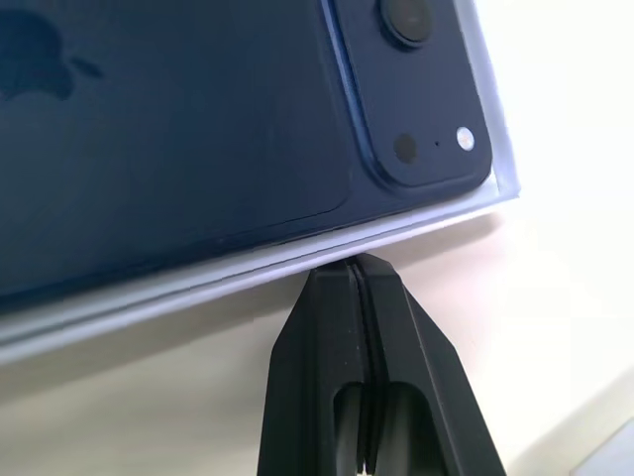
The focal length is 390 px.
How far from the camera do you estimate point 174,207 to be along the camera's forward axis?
71 millimetres

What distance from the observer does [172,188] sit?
71 millimetres

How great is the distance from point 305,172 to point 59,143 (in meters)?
0.04

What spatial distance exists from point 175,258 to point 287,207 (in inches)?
0.94

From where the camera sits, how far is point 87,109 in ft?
0.22

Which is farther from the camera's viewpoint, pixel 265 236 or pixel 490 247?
pixel 490 247

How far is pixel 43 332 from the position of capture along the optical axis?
0.07 metres

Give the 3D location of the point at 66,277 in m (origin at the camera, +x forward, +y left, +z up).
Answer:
(0.064, 0.041, -0.006)

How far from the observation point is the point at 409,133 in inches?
3.76

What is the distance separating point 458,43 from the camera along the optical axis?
108 mm

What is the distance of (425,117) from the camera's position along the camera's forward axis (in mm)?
99

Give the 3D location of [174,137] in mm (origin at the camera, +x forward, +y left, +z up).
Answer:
(72, 25, 19)

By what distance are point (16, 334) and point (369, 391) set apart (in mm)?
59

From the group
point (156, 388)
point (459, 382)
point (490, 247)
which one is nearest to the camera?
point (459, 382)

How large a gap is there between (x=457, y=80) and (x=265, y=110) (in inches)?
2.28

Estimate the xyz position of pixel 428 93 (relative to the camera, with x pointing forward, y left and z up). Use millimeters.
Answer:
(100, -30, 37)

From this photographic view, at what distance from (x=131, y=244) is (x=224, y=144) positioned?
2.5 cm

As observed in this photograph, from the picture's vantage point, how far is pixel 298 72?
3.32 inches

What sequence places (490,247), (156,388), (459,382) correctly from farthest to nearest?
1. (490,247)
2. (156,388)
3. (459,382)

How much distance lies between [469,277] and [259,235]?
0.252 feet

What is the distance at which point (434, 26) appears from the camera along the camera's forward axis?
4.14 inches

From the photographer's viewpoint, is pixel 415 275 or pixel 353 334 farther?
pixel 415 275

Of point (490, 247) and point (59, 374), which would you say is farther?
point (490, 247)
